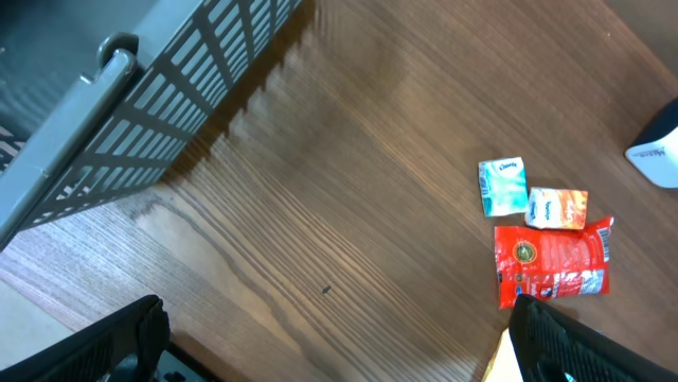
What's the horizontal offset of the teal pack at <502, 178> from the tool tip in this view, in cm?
20.8 centimetres right

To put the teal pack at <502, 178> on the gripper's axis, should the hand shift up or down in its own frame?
down

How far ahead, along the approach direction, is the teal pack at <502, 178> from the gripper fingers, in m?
0.331 metres

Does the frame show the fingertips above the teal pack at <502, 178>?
no

